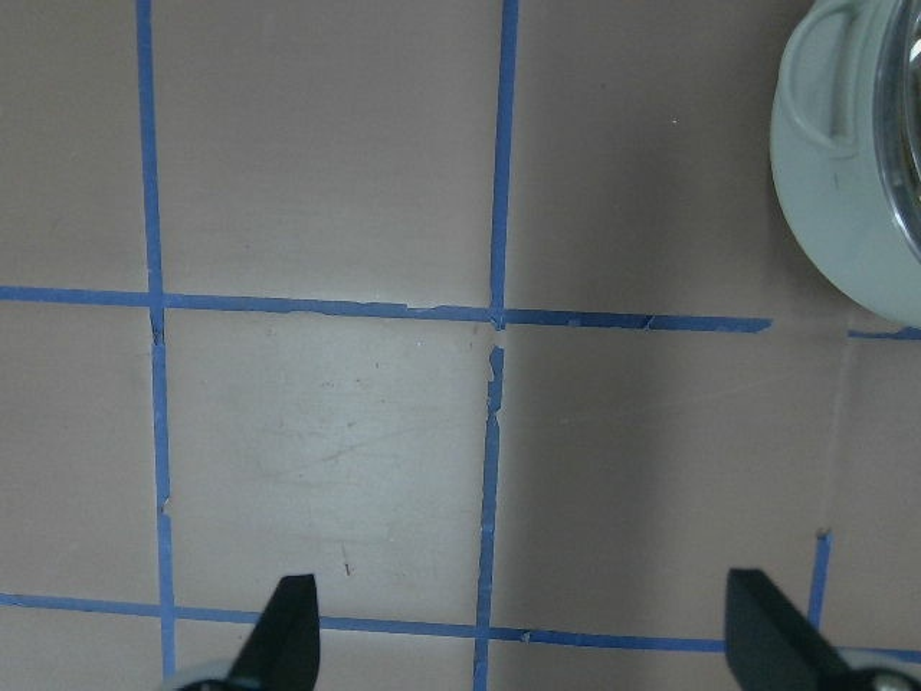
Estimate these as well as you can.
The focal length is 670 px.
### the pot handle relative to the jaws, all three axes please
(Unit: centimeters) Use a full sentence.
Using the gripper's own axes, the move from the fingertips to the pot handle is 17.8 centimetres right, 14.2 centimetres up and 19.2 centimetres forward.

